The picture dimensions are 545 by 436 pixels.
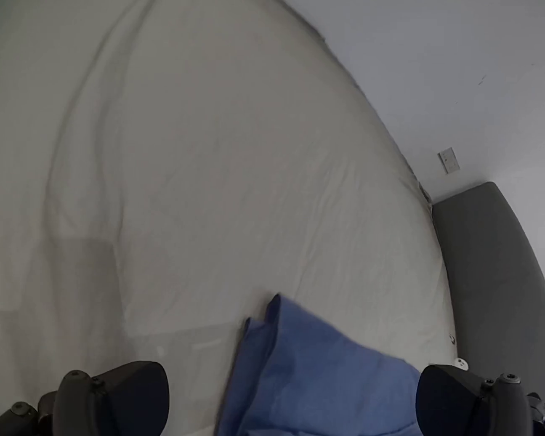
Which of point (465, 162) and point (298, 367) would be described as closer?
point (298, 367)

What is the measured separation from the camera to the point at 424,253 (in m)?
0.690

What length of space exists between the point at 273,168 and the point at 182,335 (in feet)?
0.583

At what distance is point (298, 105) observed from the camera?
367 mm

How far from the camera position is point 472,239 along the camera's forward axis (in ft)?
3.287

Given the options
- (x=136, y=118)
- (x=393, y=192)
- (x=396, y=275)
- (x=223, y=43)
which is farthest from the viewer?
(x=393, y=192)

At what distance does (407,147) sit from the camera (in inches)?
49.42

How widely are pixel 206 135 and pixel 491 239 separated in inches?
55.30

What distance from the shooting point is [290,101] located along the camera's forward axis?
35.1 centimetres

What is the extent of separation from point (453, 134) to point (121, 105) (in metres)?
1.549

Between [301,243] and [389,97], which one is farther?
[389,97]

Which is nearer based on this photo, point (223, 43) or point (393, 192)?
point (223, 43)

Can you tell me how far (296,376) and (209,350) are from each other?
73 mm

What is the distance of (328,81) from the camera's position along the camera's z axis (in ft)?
2.049

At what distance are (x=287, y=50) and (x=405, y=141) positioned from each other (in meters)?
1.054

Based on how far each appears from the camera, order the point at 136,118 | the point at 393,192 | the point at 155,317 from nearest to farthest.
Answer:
the point at 155,317
the point at 136,118
the point at 393,192

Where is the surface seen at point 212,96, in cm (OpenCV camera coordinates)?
(-6.1, -12.3, 21.9)

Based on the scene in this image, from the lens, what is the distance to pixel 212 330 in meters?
0.128

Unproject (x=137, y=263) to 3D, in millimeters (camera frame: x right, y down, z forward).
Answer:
(-73, 22, 115)

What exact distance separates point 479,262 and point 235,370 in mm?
1318

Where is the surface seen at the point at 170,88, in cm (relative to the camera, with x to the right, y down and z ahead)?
(-9.1, -11.6, 18.3)

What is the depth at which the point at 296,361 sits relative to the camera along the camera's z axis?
0.511 ft

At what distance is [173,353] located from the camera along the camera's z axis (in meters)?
0.106
